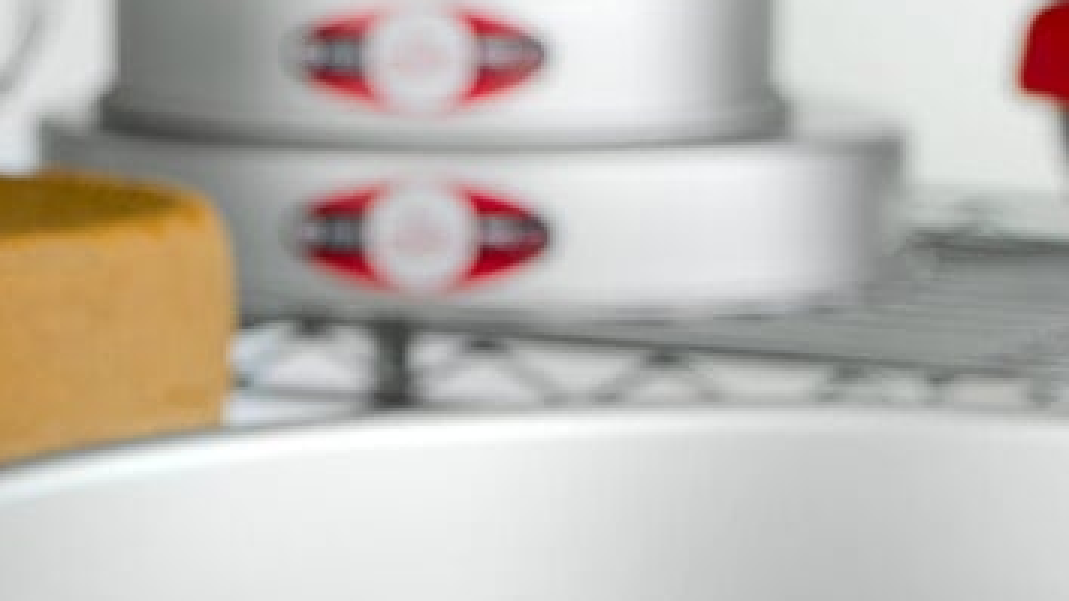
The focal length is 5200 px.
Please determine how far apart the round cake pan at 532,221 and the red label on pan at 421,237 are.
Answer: 0.04 m
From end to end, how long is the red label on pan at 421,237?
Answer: 0.09 m
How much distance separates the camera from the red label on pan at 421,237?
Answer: 1.84 m
